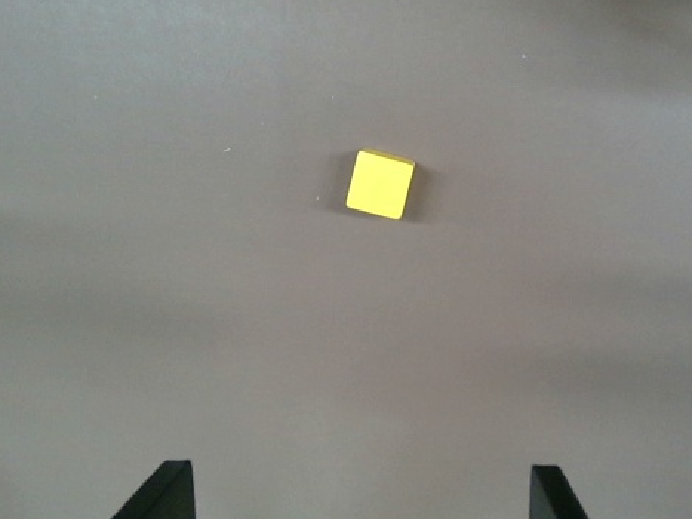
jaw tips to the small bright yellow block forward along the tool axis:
345 mm.
